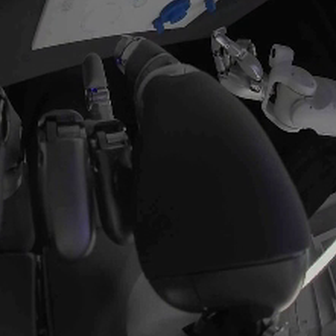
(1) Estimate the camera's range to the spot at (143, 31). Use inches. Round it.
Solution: It's roughly 14in from the lens.
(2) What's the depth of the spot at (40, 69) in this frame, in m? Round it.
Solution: 0.28m, roughly.
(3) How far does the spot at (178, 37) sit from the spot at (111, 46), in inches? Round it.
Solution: It comes to 12in.
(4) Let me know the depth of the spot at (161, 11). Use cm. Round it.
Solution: The camera is 30cm from the spot at (161, 11).
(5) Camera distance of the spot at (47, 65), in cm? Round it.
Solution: Looks like 28cm.
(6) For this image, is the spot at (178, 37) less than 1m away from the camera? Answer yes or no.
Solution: yes
